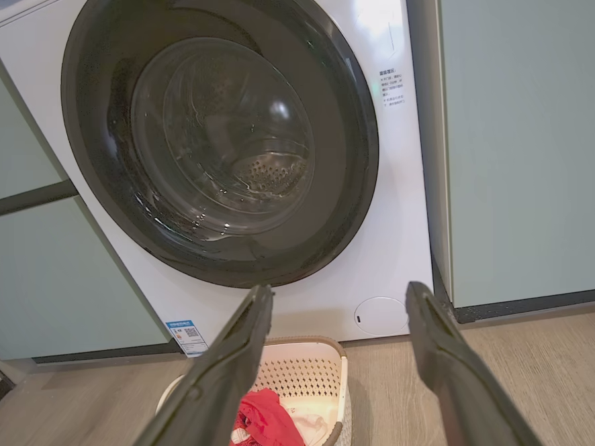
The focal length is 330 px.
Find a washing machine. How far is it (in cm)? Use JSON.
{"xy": [224, 106], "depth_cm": 50.4}
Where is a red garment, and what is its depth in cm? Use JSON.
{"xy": [266, 442], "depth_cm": 48.0}
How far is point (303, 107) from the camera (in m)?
0.47
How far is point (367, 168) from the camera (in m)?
0.47
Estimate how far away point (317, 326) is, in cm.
70.1
